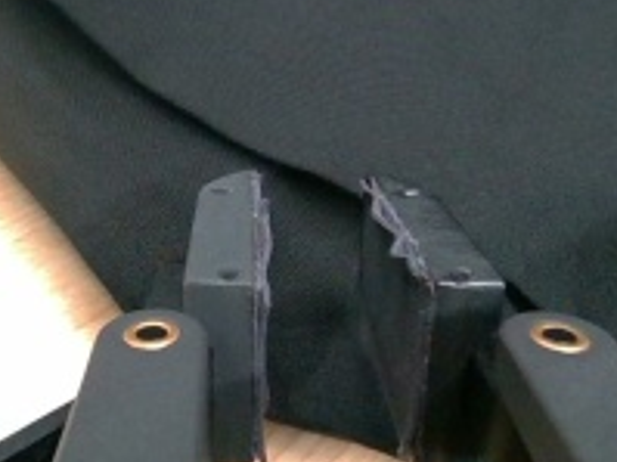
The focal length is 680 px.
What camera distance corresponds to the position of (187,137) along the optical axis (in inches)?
5.75

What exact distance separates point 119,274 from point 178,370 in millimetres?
56

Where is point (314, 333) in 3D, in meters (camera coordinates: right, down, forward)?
(0.001, 0.020, 0.132)

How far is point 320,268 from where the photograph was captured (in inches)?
5.50

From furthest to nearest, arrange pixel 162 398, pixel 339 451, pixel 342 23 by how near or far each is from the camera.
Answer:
pixel 342 23 → pixel 339 451 → pixel 162 398

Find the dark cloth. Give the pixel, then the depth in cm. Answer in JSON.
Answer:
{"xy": [395, 38], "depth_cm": 17.7}

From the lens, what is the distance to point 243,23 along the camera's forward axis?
0.164 meters

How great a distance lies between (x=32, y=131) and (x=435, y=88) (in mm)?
100

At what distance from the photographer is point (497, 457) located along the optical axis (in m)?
0.077

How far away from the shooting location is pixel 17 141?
12.5cm

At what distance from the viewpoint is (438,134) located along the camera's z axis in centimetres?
17.0

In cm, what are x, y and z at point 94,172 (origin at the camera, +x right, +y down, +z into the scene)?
(-4.2, -1.2, 12.8)

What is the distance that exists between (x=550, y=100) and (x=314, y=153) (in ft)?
0.230

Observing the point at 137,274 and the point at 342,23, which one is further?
the point at 342,23

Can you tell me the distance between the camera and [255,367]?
0.080 meters

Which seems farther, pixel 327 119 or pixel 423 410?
pixel 327 119

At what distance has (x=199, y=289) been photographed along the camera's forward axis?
7.7 cm
